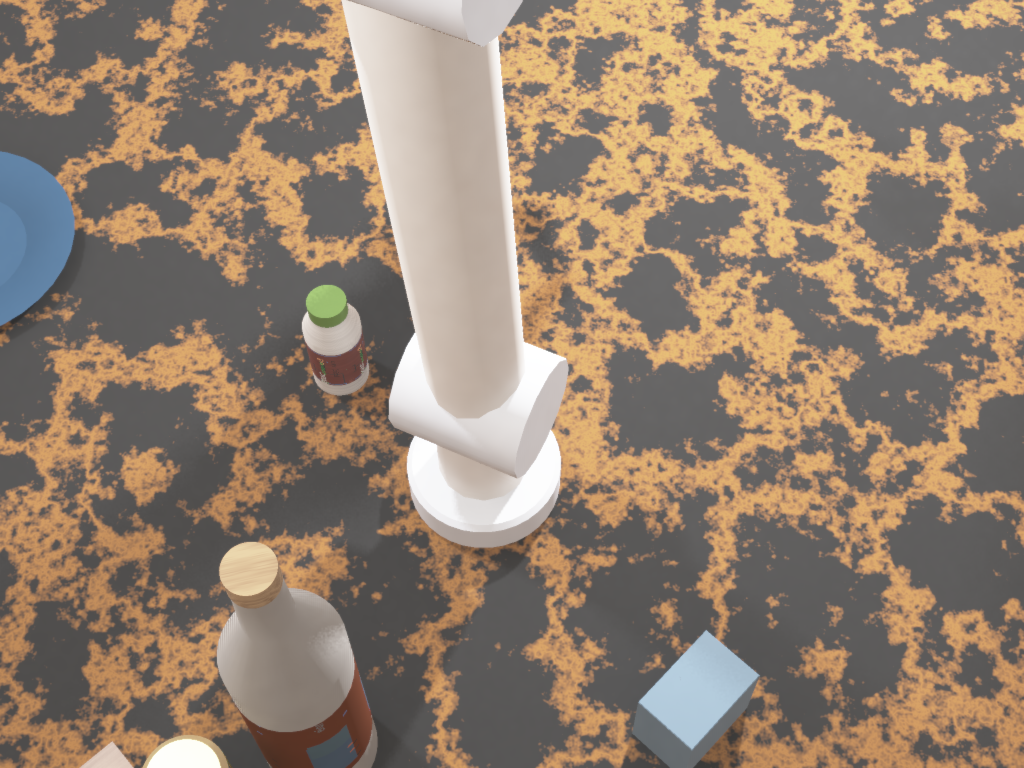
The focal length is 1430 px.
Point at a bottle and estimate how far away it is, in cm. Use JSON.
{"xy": [334, 341], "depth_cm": 106.9}
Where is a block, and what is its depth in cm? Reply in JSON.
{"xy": [694, 703], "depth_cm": 93.0}
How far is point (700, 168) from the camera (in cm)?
124.6
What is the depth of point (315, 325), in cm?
106.4
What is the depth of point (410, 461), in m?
1.062
